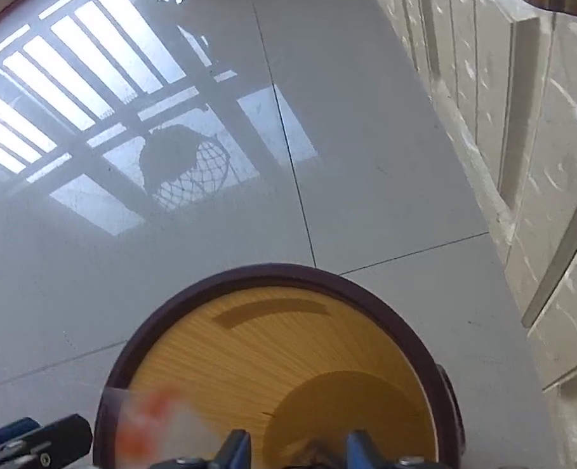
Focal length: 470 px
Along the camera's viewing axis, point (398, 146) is 61.7 centimeters out.
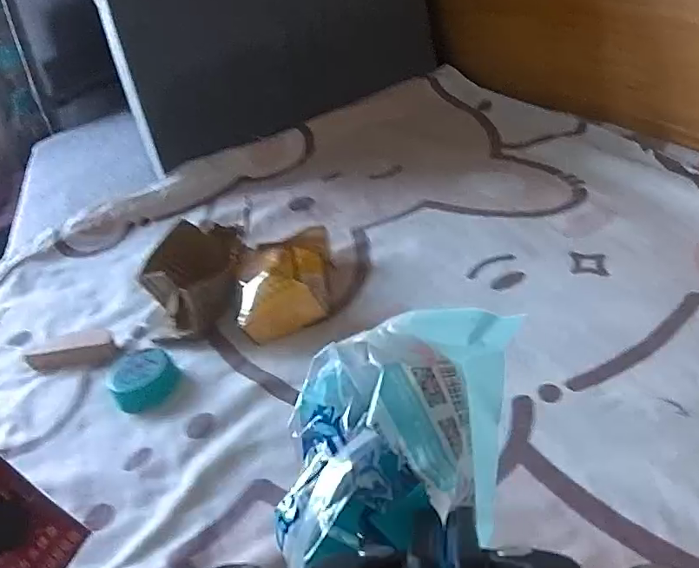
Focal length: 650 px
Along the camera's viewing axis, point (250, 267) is 45.2 centimeters out.
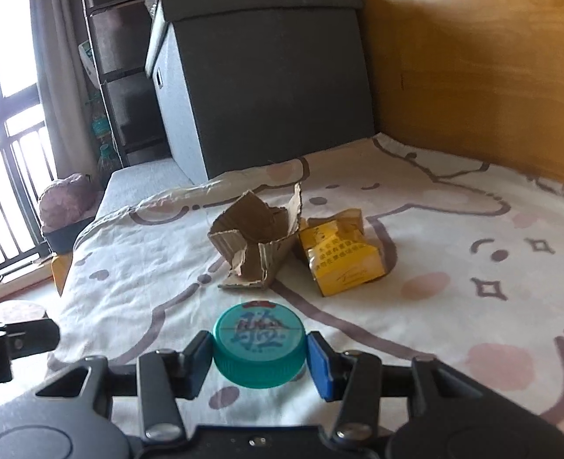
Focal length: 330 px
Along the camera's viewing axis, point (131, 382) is 8.2 centimeters out.
